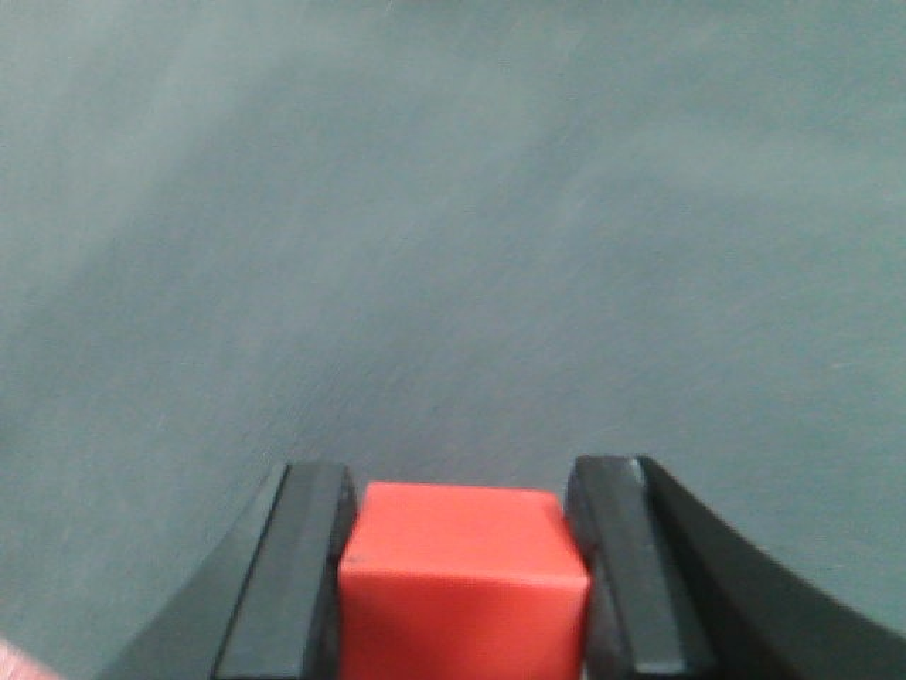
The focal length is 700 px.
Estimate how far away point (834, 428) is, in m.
0.40
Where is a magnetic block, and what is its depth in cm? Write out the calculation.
Position in the image: (463, 580)
Edges: (340, 581), (589, 581)
Size in pixels = 589 - 340 = 249 px
True size ~ 3.3 cm
Distance from the camera = focal length * true size / size in pixels = 700 * 3.3 / 249 = 9.3 cm
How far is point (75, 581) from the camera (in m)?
0.36
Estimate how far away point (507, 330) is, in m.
0.45
